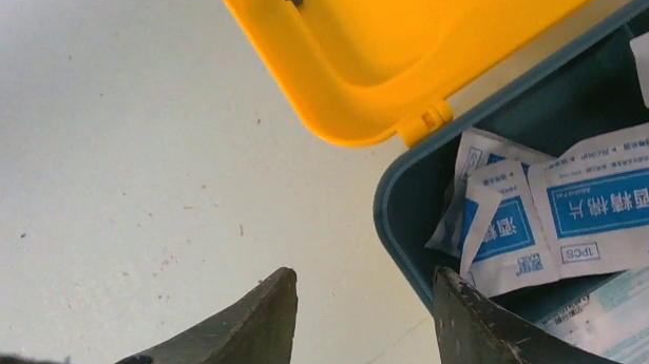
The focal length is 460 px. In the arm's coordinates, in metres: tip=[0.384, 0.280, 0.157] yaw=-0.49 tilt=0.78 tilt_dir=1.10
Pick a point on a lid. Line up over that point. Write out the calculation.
Lid: at (376, 38)
Going straight down, the gripper lands at: (369, 227)
Gap right in the picture: about 0.005 m
Gap up in the picture: about 0.089 m
Picture right, in the arm's axes = (cos(yaw), sin(yaw)) = (cos(-0.49), sin(-0.49)) = (0.882, -0.471)
Picture up, in the arm's axes = (-sin(yaw), cos(yaw)) = (0.471, 0.882)
Move = gap right * picture right + gap up * picture up = 0.005 * (0.882, -0.471) + 0.089 * (0.471, 0.882) = (0.046, 0.076) m
New position = tip + move = (0.384, 0.280) + (0.046, 0.076) = (0.430, 0.356) m
Length of the move = sqrt(0.046^2 + 0.076^2) = 0.089 m
Lined up before moving (within 0.02 m)? 0.089 >= 0.02, so no
